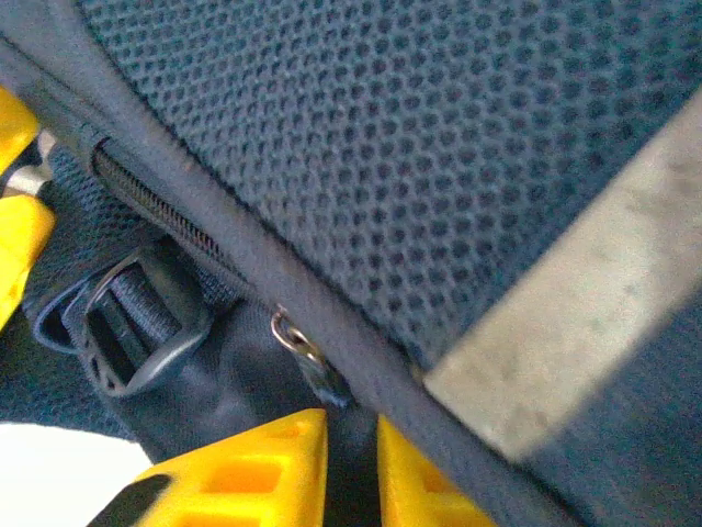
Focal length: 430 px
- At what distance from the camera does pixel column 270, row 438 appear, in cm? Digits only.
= 7.6
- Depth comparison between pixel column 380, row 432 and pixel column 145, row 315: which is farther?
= pixel column 145, row 315
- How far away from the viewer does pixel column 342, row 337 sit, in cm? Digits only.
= 6.9
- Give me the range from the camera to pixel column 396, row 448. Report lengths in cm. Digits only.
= 7.3
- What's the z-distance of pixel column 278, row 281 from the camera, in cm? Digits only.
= 7.3
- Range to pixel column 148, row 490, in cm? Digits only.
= 6.1
